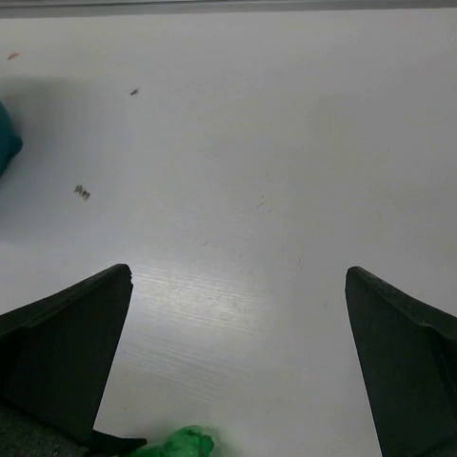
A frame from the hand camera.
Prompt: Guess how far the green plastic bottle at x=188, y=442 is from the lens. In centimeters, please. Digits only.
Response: 37.2

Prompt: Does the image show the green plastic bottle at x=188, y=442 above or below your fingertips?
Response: below

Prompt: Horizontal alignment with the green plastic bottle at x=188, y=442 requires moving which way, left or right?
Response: left

